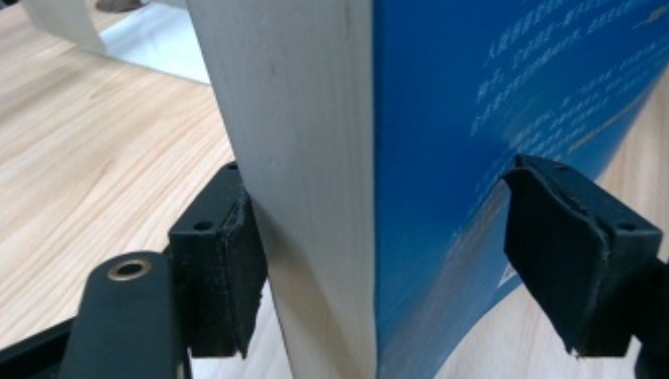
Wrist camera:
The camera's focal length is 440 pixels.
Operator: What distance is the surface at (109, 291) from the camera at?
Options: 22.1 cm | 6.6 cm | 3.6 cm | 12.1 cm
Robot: 6.6 cm
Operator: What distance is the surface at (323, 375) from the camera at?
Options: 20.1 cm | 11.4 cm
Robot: 11.4 cm
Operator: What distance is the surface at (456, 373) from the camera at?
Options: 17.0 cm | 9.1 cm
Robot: 17.0 cm
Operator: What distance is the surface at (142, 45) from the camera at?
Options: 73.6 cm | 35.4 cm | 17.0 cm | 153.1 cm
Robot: 35.4 cm
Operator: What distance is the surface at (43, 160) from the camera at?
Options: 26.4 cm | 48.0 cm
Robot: 26.4 cm
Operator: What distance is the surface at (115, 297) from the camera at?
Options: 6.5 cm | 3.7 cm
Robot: 6.5 cm
